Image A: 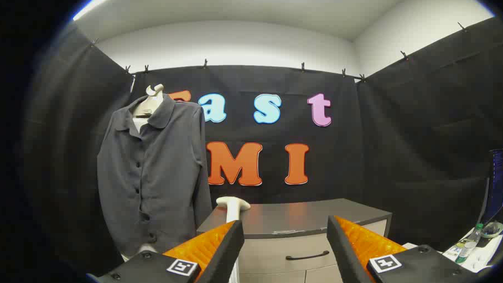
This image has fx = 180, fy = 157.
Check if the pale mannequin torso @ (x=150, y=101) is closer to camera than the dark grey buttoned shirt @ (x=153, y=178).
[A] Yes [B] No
[B]
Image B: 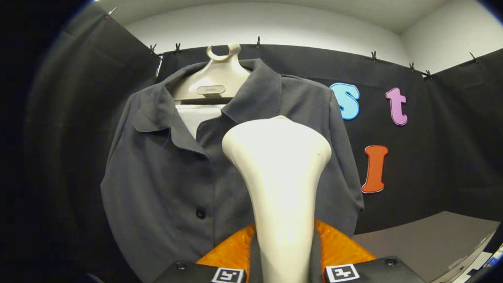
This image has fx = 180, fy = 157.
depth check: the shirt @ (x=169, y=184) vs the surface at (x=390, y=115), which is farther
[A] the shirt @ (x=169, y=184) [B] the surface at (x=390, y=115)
[B]
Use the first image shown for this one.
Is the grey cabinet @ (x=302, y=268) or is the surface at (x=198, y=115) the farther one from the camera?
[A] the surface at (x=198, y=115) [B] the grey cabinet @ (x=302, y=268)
[A]
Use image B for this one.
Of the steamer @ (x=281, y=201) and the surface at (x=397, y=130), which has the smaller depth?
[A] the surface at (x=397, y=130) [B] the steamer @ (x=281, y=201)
[B]
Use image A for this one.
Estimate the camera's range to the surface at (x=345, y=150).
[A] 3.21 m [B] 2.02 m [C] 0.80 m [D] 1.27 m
[D]
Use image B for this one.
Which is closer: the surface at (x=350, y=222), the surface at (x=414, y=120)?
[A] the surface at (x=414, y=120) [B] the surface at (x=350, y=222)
[B]
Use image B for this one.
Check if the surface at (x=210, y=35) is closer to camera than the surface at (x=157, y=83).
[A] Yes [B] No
[B]
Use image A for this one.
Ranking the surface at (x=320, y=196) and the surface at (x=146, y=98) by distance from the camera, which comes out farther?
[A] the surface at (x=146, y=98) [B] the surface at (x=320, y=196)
[B]
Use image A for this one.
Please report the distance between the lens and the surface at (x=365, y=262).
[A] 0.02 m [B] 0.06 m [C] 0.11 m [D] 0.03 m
[B]
